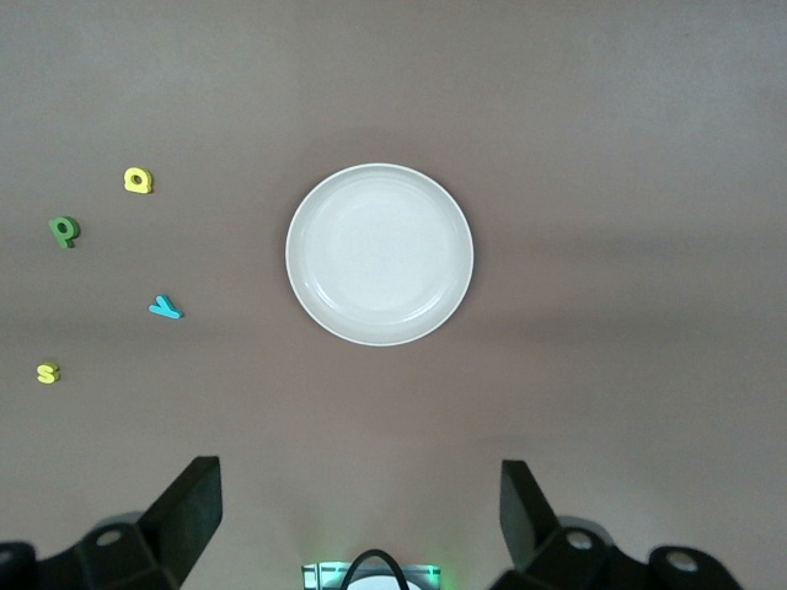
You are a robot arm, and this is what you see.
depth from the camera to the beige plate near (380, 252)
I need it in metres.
0.522 m
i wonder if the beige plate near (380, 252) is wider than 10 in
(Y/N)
N
